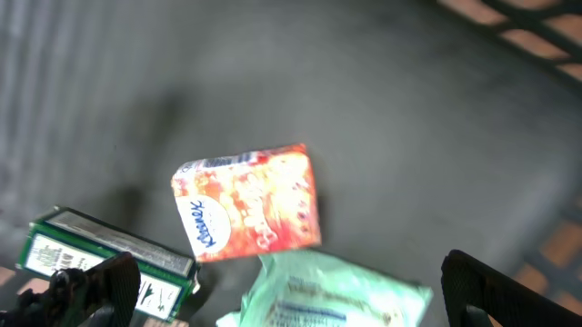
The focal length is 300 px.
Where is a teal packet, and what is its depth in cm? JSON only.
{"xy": [314, 291], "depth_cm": 18.2}
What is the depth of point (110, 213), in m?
0.18
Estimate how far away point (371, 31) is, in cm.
15.4
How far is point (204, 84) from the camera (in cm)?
16.2
